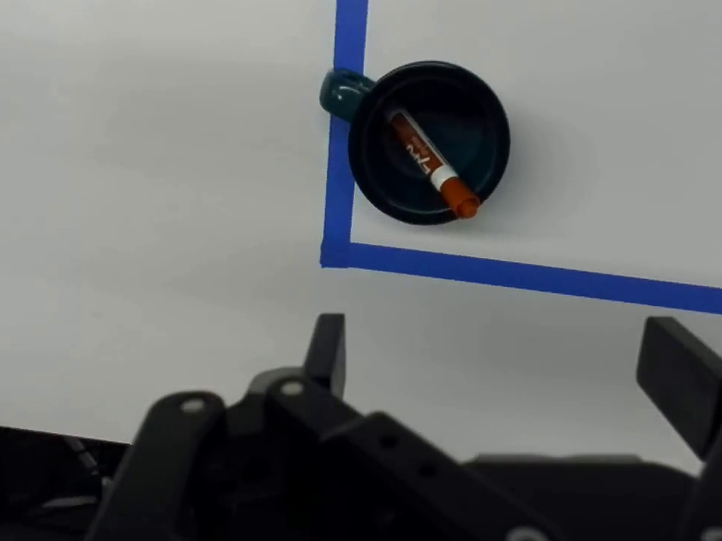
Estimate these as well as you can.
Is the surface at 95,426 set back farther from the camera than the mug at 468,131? Yes.
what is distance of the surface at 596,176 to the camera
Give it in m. Around 0.423 meters.
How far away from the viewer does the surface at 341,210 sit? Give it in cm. Around 46.7 centimeters.
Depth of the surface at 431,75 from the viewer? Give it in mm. Around 333 millimeters.
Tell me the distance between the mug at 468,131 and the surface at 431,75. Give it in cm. Around 8.8 centimeters.
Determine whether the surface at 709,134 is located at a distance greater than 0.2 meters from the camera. Yes.
